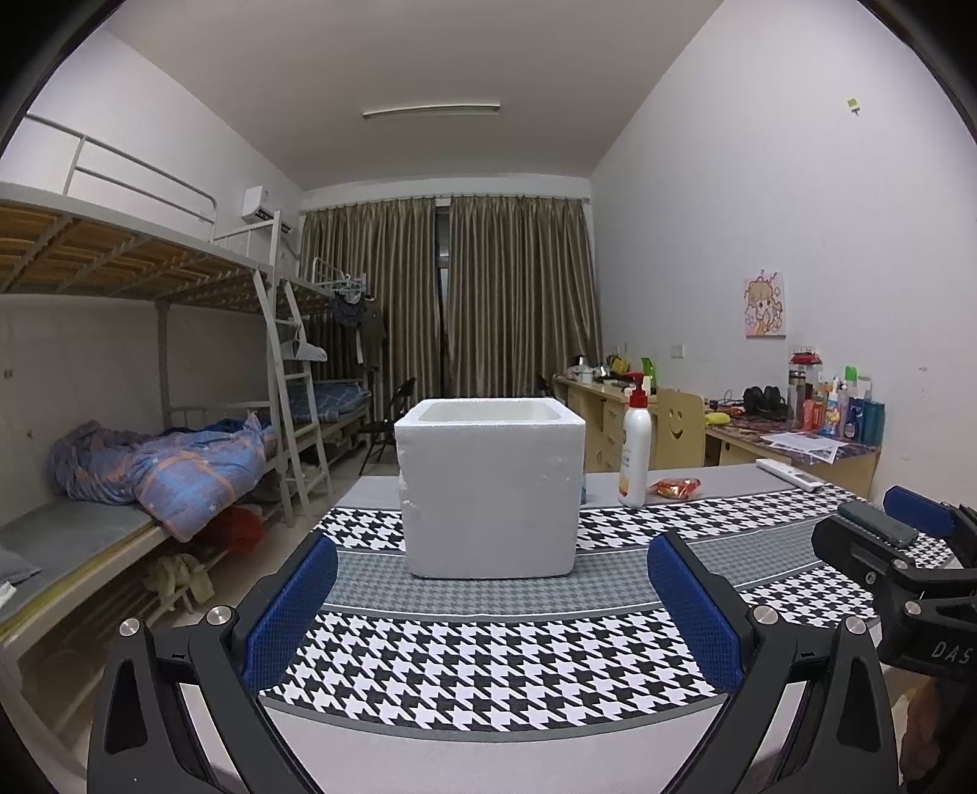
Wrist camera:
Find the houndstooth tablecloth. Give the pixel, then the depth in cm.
x=489, y=648, 26.0 cm
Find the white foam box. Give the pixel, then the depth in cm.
x=489, y=486, 33.9 cm
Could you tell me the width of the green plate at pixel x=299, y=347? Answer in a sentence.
I can't find the green plate in this picture.
